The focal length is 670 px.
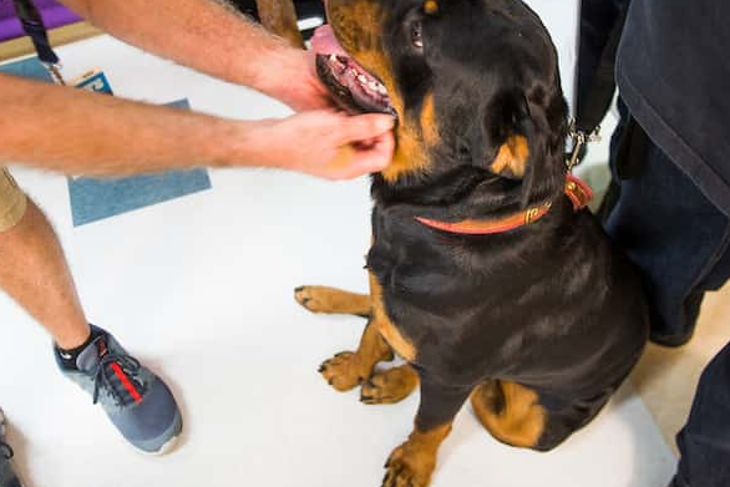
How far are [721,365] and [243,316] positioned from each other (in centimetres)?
144

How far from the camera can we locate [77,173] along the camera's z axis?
43.1 inches

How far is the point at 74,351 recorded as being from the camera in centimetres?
205

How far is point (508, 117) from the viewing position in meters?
1.25

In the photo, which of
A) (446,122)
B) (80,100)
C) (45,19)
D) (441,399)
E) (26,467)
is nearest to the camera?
(80,100)

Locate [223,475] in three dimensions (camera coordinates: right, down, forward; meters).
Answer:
(-0.41, 0.67, 1.96)

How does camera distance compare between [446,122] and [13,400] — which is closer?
[446,122]

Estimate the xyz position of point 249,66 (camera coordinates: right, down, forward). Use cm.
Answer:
(-26, -40, 153)

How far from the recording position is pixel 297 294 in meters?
2.28

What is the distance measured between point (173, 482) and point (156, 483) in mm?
49

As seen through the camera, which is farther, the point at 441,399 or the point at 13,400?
the point at 13,400

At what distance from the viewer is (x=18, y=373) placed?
2.20 meters

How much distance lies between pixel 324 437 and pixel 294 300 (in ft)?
1.63

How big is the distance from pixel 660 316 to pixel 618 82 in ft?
3.19

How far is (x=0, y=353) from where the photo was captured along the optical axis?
7.38 feet

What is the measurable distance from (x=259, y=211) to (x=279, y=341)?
59 cm

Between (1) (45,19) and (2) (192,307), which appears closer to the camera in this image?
(2) (192,307)

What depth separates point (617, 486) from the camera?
1904 mm

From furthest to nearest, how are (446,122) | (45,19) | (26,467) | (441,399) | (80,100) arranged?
(45,19) > (26,467) > (441,399) > (446,122) > (80,100)

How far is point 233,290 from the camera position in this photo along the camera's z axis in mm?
2359

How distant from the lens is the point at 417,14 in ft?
4.49

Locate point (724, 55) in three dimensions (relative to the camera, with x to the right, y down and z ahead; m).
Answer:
(0.56, -0.29, 1.03)

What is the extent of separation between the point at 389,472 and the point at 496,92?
44.9 inches
